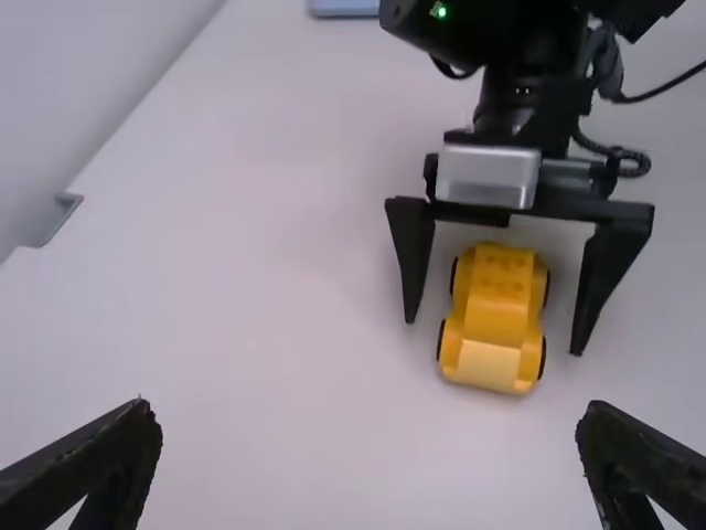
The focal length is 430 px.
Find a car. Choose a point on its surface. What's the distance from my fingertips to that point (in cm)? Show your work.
Where the fingertips would meet: pixel (364, 425), depth ~ 9.5 cm
Car: pixel (493, 320), depth ~ 23.9 cm
Ahead = object depth - fingertip depth = 23.9 - 9.5 = 14.4 cm
Right of the fingertips ~ 7.2 cm
Down from the fingertips ~ -0.6 cm
Straight-line distance = sqrt(ahead**2 + right**2 + down**2) = sqrt(14.4**2 + 7.2**2 + (-0.6)**2) = 16.1 cm
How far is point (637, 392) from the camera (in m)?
0.25
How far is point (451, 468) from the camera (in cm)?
24.1
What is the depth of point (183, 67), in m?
0.53
